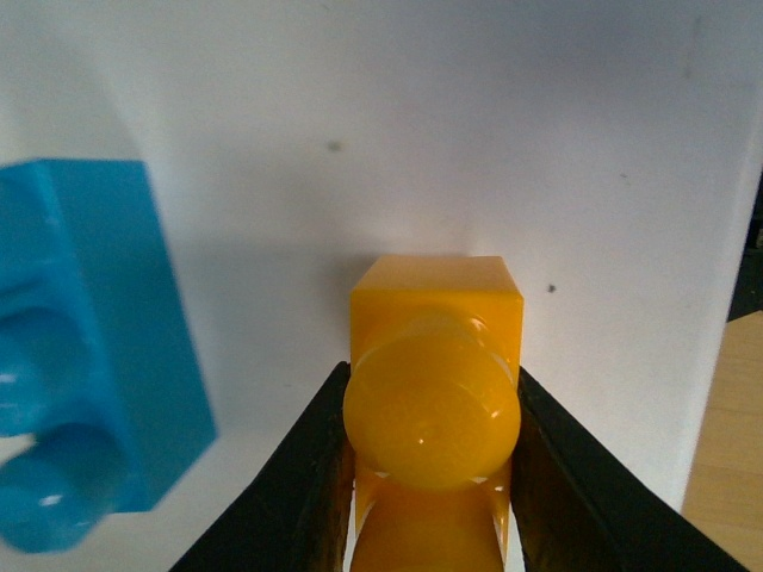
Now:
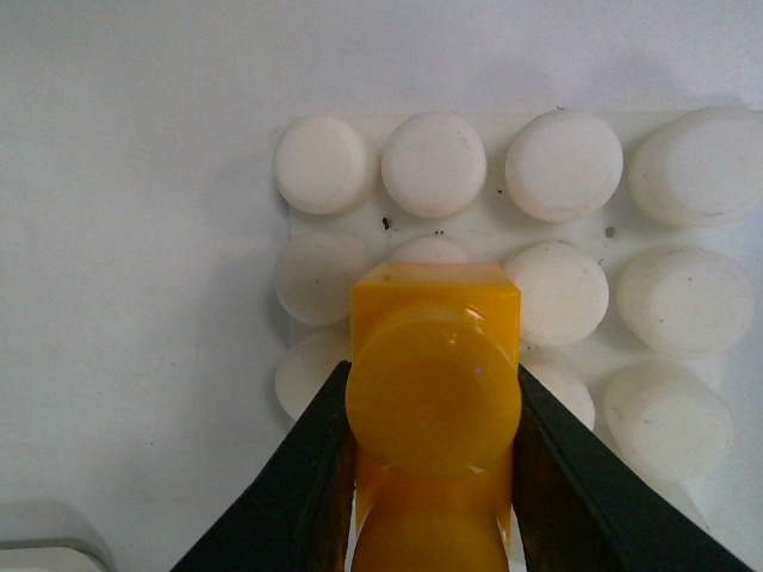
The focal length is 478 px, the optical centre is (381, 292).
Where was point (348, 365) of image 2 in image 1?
on the gripper
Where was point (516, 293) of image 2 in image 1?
moved
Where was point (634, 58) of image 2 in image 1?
out of view
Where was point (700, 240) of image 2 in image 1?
out of view
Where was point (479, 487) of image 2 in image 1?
moved
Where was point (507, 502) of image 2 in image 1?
on the gripper
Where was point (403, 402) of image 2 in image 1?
moved
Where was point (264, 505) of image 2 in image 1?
on the gripper
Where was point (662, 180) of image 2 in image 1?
out of view
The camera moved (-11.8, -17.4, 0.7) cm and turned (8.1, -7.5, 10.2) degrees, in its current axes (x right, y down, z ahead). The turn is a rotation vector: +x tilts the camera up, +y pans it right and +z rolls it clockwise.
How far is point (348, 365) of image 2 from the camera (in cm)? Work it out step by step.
Same point in image 1: it moves with the camera, so can't triangulate
Depth by eye ≈ 9.4 cm
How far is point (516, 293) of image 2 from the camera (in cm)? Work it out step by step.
Same point in image 1: it moved, so can't triangulate
Depth by eye ≈ 8.3 cm
